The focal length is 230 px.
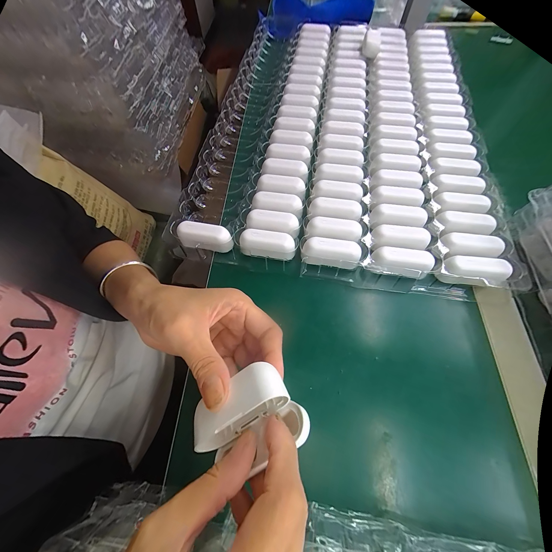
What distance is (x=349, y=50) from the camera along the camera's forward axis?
1.440 ft

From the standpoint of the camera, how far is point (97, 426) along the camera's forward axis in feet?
0.81

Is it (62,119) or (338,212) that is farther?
(62,119)

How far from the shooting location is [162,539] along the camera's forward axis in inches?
4.10

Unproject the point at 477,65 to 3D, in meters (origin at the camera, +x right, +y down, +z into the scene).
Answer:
(0.471, -0.491, 0.549)

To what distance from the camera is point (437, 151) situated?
32.0 centimetres

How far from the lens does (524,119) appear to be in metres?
0.69

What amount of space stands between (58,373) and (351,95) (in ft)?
1.67

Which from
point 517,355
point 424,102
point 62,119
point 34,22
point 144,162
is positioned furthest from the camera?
point 144,162

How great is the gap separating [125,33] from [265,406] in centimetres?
86.0

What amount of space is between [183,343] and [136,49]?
853 millimetres

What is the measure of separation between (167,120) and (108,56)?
26.1 cm

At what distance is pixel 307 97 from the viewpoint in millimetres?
374

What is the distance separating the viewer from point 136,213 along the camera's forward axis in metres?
0.85

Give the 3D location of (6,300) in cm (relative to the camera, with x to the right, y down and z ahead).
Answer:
(-18.9, 1.7, 16.4)

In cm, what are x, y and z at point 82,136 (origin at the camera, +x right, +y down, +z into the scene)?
(-57.2, -41.3, 69.5)

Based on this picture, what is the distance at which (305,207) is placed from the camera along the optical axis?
28.6cm

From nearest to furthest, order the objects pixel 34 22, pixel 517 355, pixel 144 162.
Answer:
pixel 517 355, pixel 34 22, pixel 144 162

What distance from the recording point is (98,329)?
278mm

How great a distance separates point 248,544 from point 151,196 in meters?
1.04

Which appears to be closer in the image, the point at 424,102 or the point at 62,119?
the point at 424,102

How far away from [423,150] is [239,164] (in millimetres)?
258
